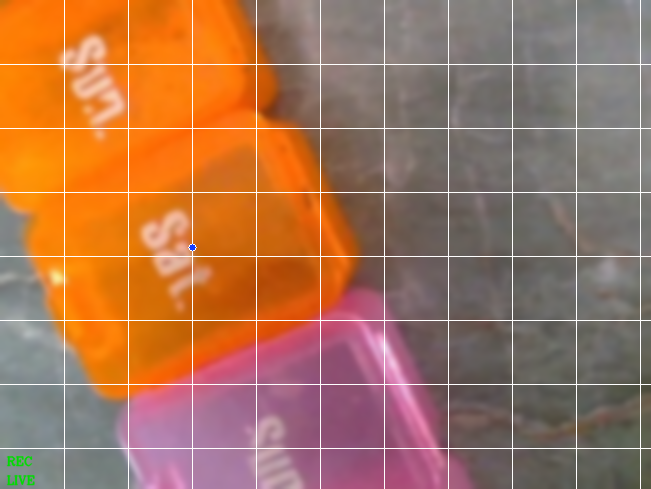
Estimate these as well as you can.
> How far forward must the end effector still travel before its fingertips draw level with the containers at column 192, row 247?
Close to 17 mm.
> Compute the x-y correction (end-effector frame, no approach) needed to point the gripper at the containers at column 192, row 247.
19 mm to the left and 21 mm up, then it's aligned.
